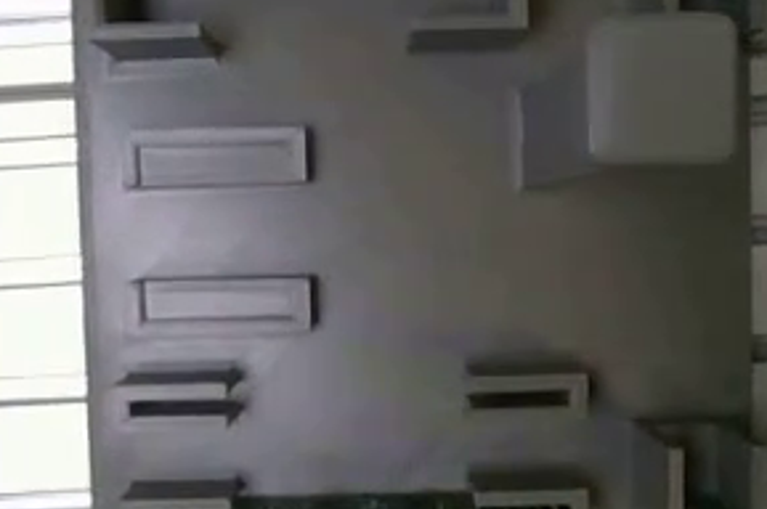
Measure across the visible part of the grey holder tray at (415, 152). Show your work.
Real span ≈ 21.5 cm
Edge pixels: (86, 234), (749, 212)
Span in pixels = √((749 - 86)² + (234 - 212)²) = 663 px
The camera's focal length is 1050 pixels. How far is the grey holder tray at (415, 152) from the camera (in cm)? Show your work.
Distance = focal length × real span / span in pixels = 1050 × 21.5 / 663 = 34.0 cm
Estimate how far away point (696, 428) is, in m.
0.332
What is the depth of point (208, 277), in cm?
33.6
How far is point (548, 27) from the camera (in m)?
0.333
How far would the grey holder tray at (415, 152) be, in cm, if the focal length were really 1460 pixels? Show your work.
Distance = focal length × real span / span in pixels = 1460 × 21.5 / 663 = 47.3 cm
